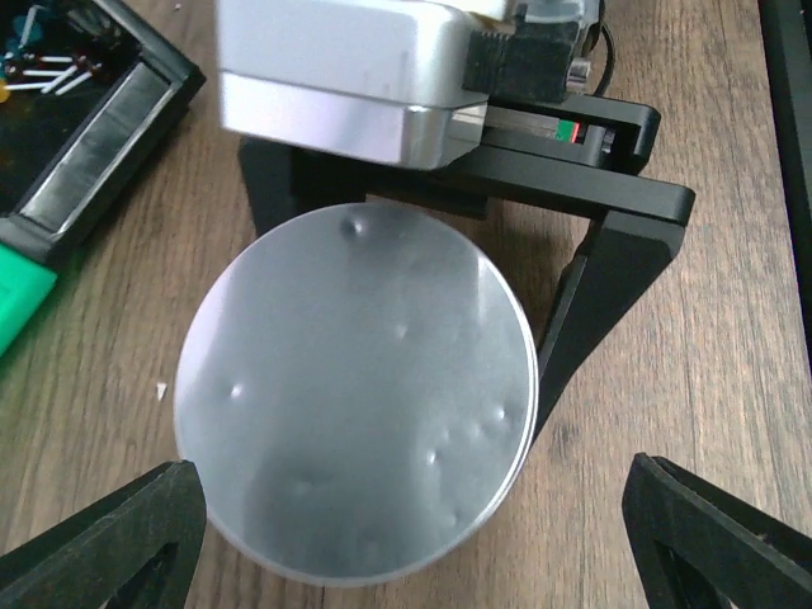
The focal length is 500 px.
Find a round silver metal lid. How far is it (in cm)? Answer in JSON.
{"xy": [357, 387], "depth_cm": 11.4}
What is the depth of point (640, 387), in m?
0.19
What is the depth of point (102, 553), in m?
0.07
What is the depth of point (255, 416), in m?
0.12
